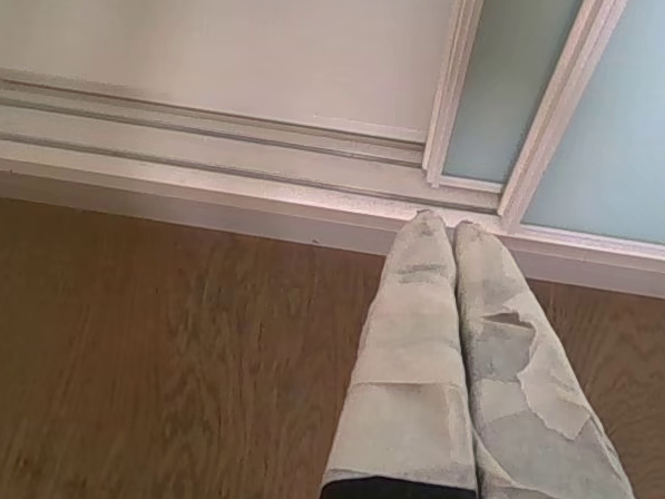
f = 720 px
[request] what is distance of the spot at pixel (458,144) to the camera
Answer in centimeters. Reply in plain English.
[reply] The camera is separated from the spot at pixel (458,144) by 64.9cm.
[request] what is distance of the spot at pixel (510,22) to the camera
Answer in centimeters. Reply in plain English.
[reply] The camera is separated from the spot at pixel (510,22) by 50.0cm.
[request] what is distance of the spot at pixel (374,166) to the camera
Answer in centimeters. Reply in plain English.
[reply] The camera is separated from the spot at pixel (374,166) by 73.7cm.
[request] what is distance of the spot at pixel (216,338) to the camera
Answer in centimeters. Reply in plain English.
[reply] The camera is separated from the spot at pixel (216,338) by 73.2cm.
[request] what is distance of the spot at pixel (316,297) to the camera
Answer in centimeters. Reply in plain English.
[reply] The camera is separated from the spot at pixel (316,297) by 75.3cm.
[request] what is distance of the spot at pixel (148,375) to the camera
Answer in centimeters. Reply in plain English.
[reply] The camera is separated from the spot at pixel (148,375) by 71.6cm.
